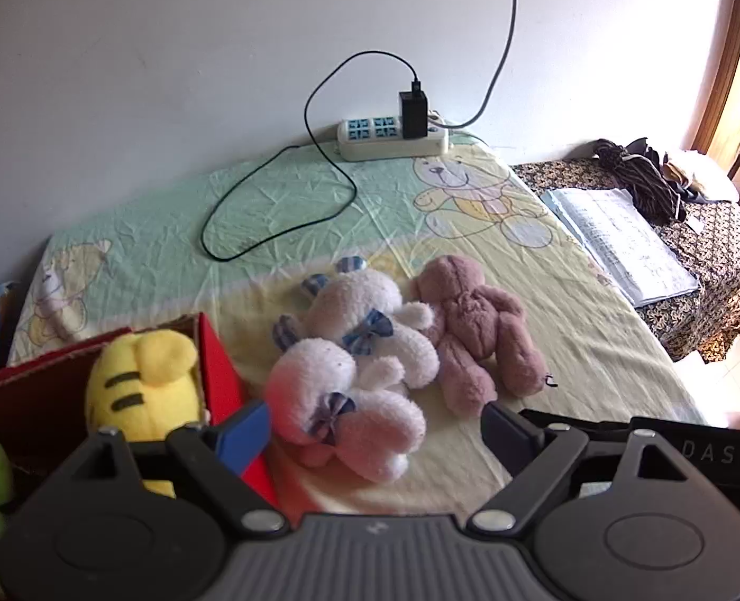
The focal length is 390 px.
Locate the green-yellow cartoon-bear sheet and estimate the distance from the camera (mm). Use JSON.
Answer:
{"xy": [473, 206], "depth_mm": 482}

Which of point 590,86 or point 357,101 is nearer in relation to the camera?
point 357,101

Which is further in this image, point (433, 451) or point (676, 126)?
point (676, 126)

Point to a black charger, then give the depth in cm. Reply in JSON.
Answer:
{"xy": [413, 113], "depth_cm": 50.4}

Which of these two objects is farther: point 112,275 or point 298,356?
point 112,275

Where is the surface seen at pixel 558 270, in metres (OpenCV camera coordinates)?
(0.211, -0.035, 0.405)

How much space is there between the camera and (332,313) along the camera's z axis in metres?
0.30

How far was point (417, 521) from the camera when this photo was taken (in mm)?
60

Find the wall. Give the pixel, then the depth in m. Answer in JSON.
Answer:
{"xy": [155, 65], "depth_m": 0.421}

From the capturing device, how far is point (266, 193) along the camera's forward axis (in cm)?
52.1

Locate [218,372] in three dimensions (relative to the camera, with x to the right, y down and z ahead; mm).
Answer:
(-91, 43, 221)

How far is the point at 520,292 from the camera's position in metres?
0.39

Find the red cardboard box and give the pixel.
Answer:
(220, 366)

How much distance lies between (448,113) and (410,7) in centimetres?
21.5

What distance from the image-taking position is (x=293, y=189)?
1.714 ft

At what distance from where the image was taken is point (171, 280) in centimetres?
42.2

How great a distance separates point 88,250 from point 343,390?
472 mm

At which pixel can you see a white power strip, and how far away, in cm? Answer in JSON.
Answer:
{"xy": [393, 139], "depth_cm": 54.3}

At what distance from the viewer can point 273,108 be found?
1.773ft

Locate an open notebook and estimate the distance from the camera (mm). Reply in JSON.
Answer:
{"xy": [627, 244], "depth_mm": 587}

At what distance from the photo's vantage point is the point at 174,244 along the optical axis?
1.524ft

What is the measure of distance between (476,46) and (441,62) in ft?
0.23

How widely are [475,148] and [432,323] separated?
378 millimetres
